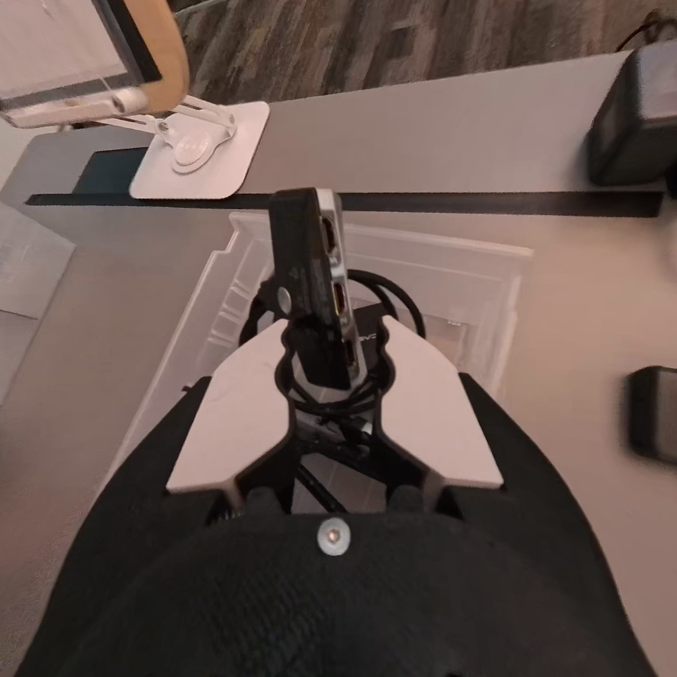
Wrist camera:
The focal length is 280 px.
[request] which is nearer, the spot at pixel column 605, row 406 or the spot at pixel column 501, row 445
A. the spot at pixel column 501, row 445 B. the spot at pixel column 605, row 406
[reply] A. the spot at pixel column 501, row 445
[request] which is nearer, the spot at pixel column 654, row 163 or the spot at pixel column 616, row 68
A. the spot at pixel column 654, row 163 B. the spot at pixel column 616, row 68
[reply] A. the spot at pixel column 654, row 163
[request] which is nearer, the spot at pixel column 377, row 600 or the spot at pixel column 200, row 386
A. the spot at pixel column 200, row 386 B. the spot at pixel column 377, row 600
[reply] B. the spot at pixel column 377, row 600
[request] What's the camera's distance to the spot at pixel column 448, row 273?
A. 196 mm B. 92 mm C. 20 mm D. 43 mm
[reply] A. 196 mm
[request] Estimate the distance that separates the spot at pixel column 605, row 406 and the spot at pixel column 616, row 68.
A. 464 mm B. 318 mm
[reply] B. 318 mm
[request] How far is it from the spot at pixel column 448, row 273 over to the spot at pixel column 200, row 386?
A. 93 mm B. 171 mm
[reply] B. 171 mm
